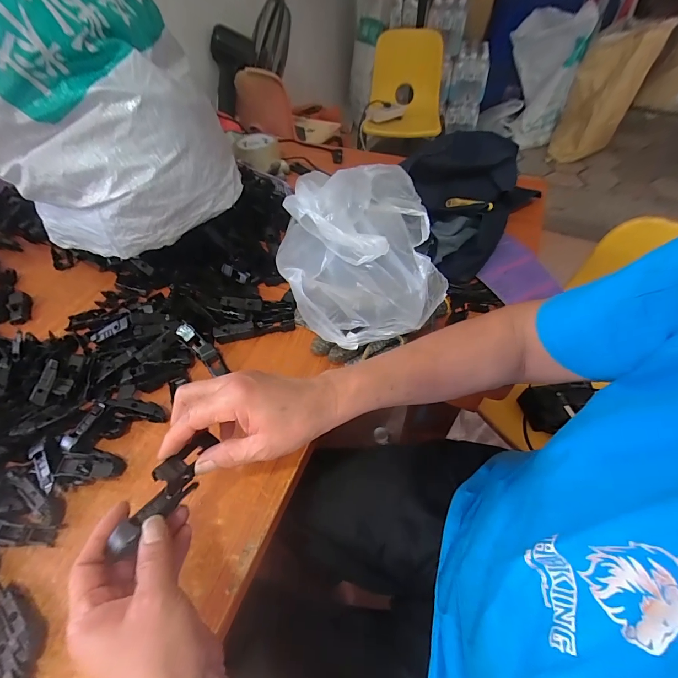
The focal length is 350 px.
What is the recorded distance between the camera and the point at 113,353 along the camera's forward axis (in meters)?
0.457

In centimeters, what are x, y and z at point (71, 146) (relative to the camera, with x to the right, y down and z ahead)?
(-28.7, -20.7, 38.0)

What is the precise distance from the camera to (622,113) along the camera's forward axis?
2057 mm

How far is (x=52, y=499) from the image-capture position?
14.00 inches

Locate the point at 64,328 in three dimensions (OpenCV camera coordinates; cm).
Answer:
(-38.6, -1.4, 49.7)

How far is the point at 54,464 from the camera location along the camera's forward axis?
36.8 cm

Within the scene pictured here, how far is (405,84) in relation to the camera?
2014 millimetres

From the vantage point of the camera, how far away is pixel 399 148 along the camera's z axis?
1.604 meters

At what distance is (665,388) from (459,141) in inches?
20.35

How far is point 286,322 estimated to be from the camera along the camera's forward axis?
0.485 meters

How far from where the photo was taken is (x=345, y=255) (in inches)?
16.39

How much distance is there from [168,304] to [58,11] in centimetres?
30.9

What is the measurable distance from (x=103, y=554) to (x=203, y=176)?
1.390ft

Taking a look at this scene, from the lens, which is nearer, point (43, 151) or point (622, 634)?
point (622, 634)

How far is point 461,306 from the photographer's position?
0.503 m

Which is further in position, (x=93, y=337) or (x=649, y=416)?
(x=93, y=337)

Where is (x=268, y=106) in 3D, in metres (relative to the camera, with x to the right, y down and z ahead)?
(-0.257, -0.850, 1.293)

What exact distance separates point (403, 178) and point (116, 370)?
1.418 feet

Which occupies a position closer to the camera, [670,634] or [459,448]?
[670,634]

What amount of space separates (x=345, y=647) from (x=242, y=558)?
194mm

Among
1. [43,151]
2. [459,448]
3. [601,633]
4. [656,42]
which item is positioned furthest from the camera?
[656,42]

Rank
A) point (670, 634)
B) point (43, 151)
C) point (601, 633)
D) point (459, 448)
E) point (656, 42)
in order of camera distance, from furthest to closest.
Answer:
point (656, 42), point (459, 448), point (43, 151), point (601, 633), point (670, 634)

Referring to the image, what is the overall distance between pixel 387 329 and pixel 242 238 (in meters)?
0.290
